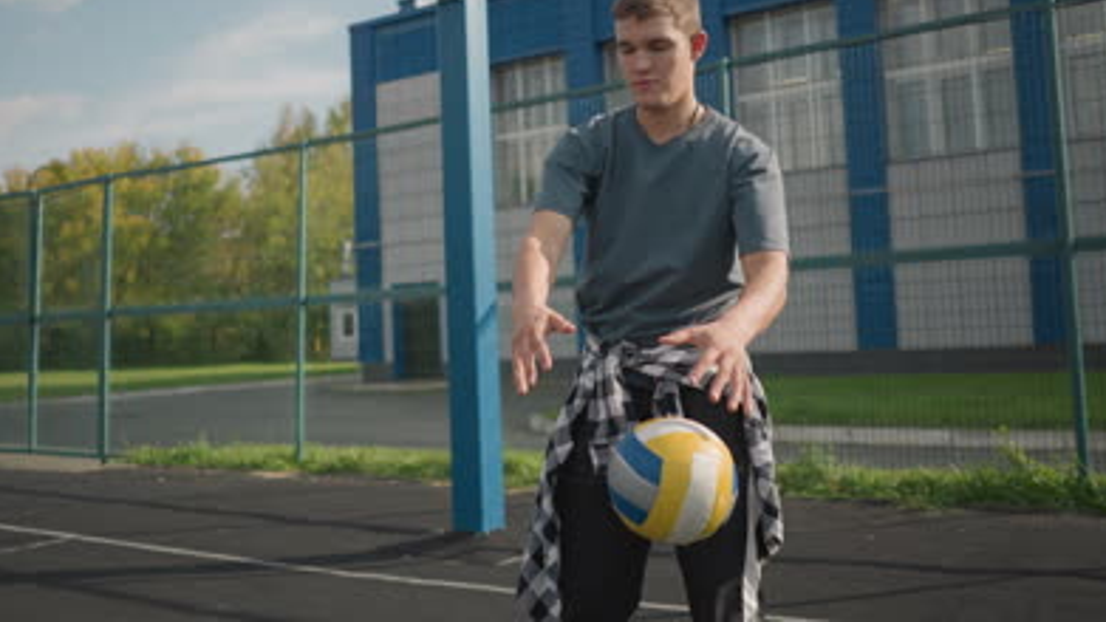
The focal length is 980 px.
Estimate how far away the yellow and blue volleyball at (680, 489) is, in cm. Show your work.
Edge pixels: (606, 480), (737, 480)
Actual size ≈ 28.9 cm
Apparent size = 737 - 606 = 131 px
Depth = focal length × actual size / apparent size = 980 × 28.9 / 131 = 216.2 cm
